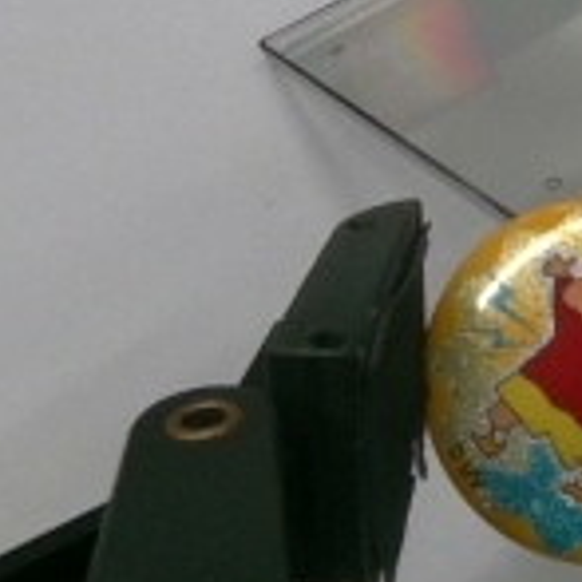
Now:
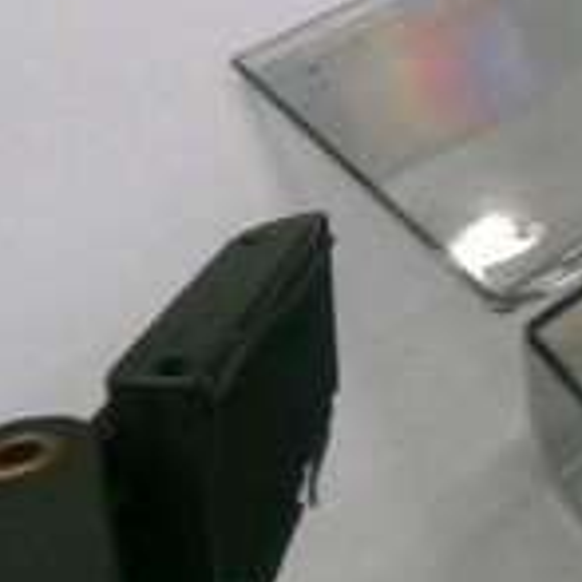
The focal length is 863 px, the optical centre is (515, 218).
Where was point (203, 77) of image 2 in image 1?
[233, 59]
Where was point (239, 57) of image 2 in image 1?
[265, 40]
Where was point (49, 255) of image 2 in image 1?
[108, 225]
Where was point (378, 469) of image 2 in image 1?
hidden
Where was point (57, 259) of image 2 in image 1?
[115, 229]
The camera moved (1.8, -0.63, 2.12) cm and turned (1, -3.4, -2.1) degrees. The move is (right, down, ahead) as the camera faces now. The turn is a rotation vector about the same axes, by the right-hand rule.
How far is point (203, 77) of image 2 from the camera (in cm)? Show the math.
Match in image 1: (233, 59)
Lens distortion: small
With the camera's turn undone = (233, 59) rotated by (-1, 3.4, 2.1) degrees = (295, 68)
Shift in x = 295 − 203 = 92 px
Pixels from centre = 295 − 515 = -220 px
Depth = (focal length × move right − pixels from centre × move ahead) / shift = (863 × 1.8 − (-220) × 2.12) / 92 = (1553.4 − (-466.4)) / 92 = 2019.8 / 92 = 22.0 cm
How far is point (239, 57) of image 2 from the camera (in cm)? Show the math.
Match in image 1: (265, 40)
Lens distortion: small
With the camera's turn undone = (265, 40) rotated by (-1, 3.4, 2.1) degrees = (327, 50)
Shift in x = 327 − 239 = 88 px
Pixels from centre = 327 − 515 = -188 px
Depth = (focal length × move right − pixels from centre × move ahead) / shift = (863 × 1.8 − (-188) × 2.12) / 88 = (1553.4 − (-398.56)) / 88 = 1951.96 / 88 = 22.2 cm
